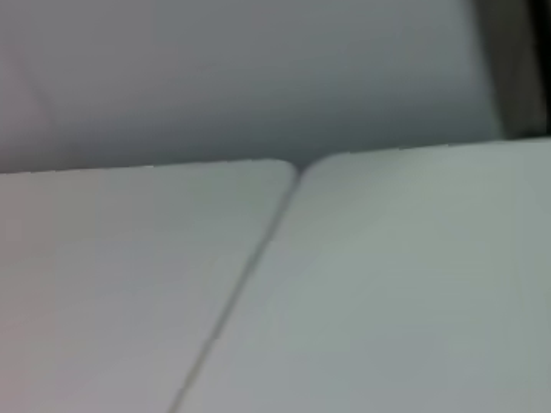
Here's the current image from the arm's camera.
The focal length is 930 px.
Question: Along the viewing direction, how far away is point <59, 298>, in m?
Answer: 0.692 meters

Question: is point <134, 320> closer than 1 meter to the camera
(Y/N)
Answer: Y

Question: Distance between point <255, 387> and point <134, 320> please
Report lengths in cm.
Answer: 12.8 centimeters

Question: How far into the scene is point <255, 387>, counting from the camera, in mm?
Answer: 550 millimeters

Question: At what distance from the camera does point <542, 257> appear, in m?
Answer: 0.552 meters

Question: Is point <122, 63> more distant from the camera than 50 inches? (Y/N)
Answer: N

